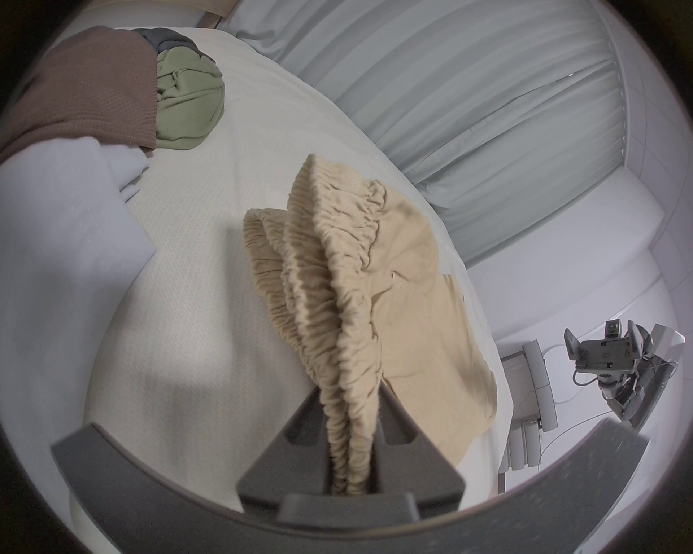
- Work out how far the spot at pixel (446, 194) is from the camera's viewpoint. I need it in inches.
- It's about 48.2 in away.
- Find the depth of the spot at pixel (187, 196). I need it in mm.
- 89 mm.
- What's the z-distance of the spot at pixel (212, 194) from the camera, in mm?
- I'd say 102 mm.
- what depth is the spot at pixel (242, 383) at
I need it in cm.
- That's 7.3 cm.
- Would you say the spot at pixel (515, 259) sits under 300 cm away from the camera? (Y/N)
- Y
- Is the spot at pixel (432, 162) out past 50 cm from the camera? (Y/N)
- Y
